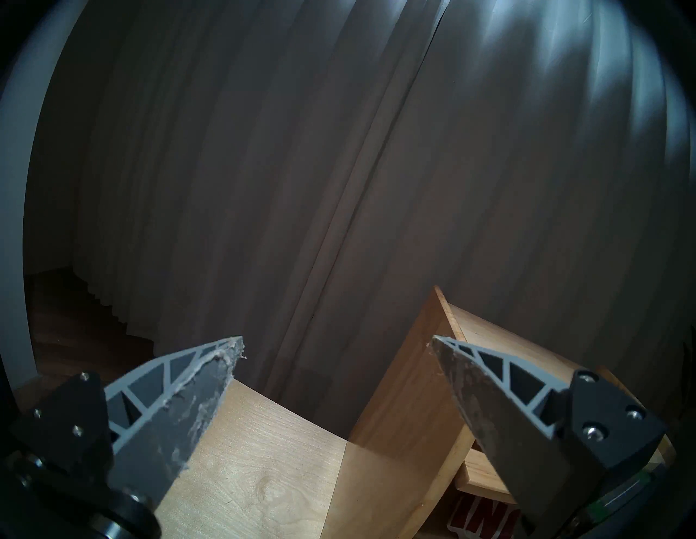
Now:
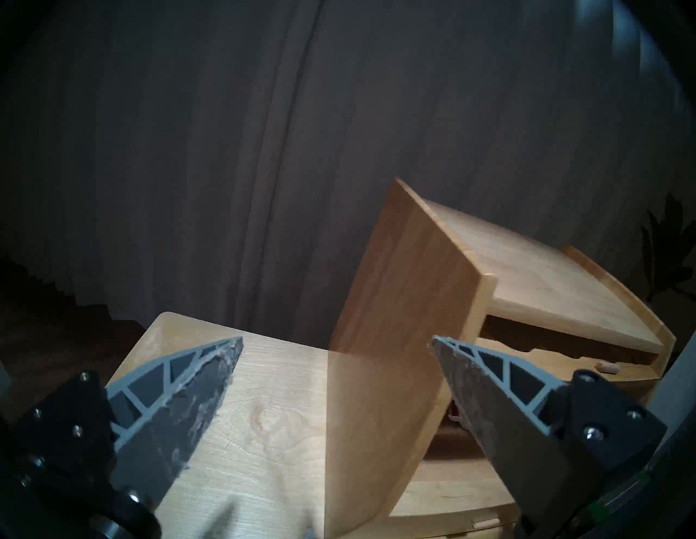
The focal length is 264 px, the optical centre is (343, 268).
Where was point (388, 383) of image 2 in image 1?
[390, 481]
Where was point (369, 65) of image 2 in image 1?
[429, 178]
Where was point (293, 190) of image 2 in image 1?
[346, 276]
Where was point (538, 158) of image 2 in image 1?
[589, 274]
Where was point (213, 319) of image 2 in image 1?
[245, 381]
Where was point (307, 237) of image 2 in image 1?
[351, 321]
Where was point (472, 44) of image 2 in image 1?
[527, 162]
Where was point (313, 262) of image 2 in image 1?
[352, 347]
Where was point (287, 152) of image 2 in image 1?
[347, 244]
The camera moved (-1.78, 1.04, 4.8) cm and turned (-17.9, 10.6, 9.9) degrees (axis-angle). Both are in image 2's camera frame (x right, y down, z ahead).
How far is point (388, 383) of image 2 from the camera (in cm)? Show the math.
Same point in image 1: (390, 481)
Lens distortion: too large to triangulate
Depth ≈ 25.8 cm
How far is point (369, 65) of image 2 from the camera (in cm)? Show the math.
Same point in image 1: (429, 178)
Lens distortion: too large to triangulate
Depth ≈ 77.9 cm
